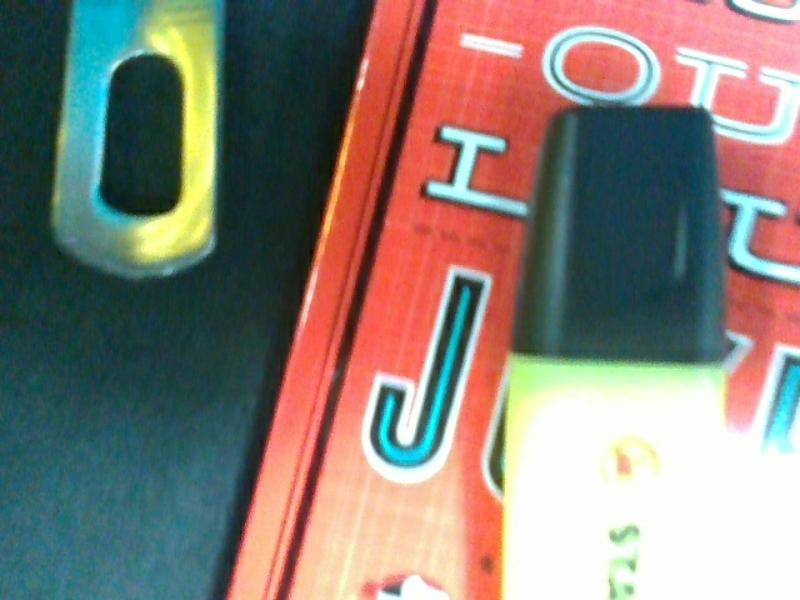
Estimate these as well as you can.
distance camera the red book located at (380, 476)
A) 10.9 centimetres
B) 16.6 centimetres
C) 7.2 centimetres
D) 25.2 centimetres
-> A
